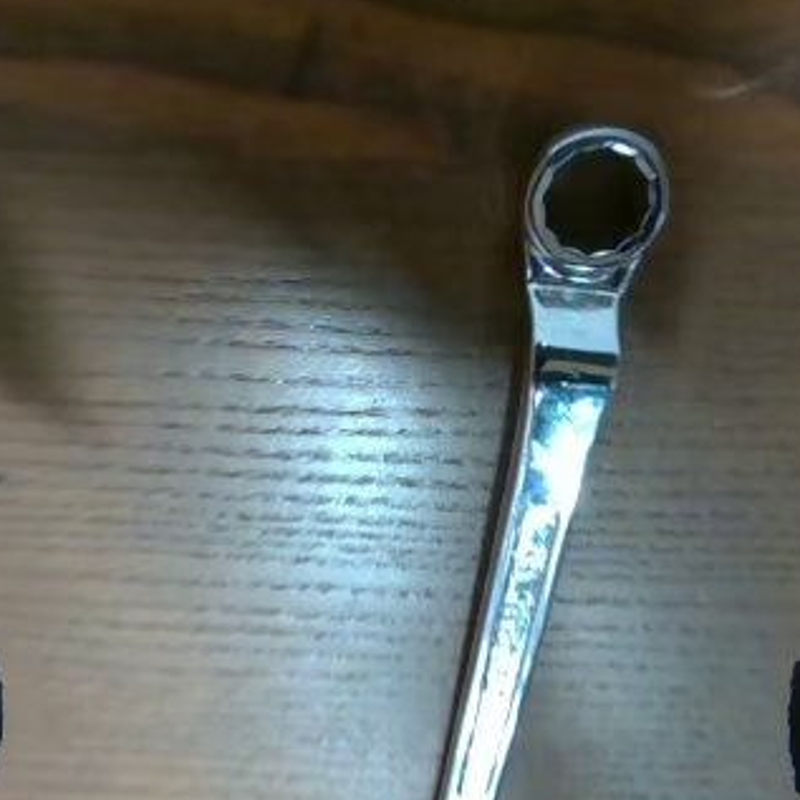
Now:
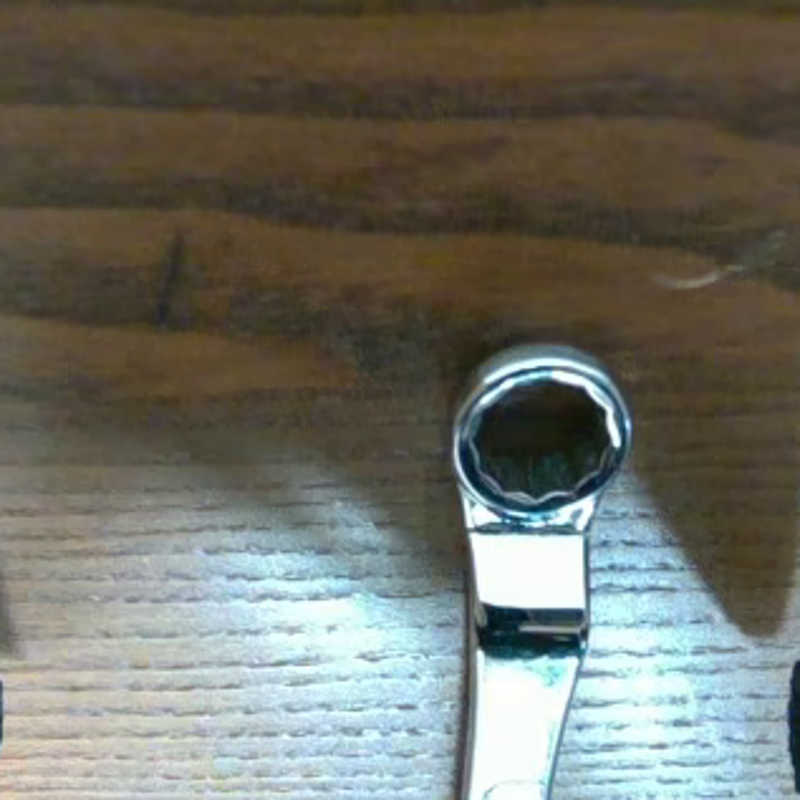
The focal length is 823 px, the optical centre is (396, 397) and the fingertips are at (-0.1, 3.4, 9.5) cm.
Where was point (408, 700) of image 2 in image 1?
[454, 456]
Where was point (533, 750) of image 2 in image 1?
[567, 479]
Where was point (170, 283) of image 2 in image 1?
[305, 59]
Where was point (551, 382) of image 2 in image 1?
[609, 151]
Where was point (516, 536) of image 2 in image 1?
[567, 288]
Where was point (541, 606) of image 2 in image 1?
[583, 349]
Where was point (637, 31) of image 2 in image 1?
out of view
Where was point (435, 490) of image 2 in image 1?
[497, 260]
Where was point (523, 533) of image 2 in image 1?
[572, 286]
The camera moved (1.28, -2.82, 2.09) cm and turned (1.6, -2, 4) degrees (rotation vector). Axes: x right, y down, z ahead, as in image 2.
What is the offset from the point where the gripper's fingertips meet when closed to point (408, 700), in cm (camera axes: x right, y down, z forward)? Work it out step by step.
Same point in image 1: (454, 456)
Lens distortion: small
Corrected for the turn = (454, 456) rotated by (-1.6, 2, -4) degrees = (488, 474)
Parallax in y = 474 - 700 = -226 px
Pixels from centre = 474 - 397 = 77 px
Depth = (focal length · move down - pixels from centre · move ahead) / parallax = (823 · (-2.82) - 77 · 2.09) / (-226) = (-2320.86 - 160.93) / (-226) = -2481.79 / (-226) = 11.0 cm
Right of the camera = (x - centre x) · depth / focal length = (408 - 396) · 11.0 / 823 = 0.2 cm
Down from the camera = (y - centre y) · depth / focal length = (700 - 397) · 11.0 / 823 = 4.0 cm
From the fingertips = (right, down, depth) - fingertips = (0.2, 4.0, 11.0) - (-0.1, 3.4, 9.5) = (0.3, 0.6, 1.5) cm
Between the fingers? maybe
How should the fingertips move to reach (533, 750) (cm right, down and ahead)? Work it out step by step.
Same point in image 1: (567, 479)
Lens distortion: small
Corrected for the turn = (567, 479) rotated by (-1.6, 2, -4) degrees = (604, 490)
Parallax in y = 490 - 750 = -260 px
Pixels from centre = 490 - 397 = 93 px
Depth = (focal length · move down - pixels from centre · move ahead) / parallax = (823 · (-2.82) - 93 · 2.09) / (-260) = (-2320.86 - 194.37) / (-260) = -2515.23 / (-260) = 9.7 cm
Right of the camera = (x - centre x) · depth / focal length = (533 - 396) · 9.7 / 823 = 1.6 cm
Down from the camera = (y - centre y) · depth / focal length = (750 - 397) · 9.7 / 823 = 4.2 cm
From the fingertips = (right, down, depth) - fingertips = (1.6, 4.2, 9.7) - (-0.1, 3.4, 9.5) = (1.7, 0.8, 0.2) cm
Between the fingers? yes
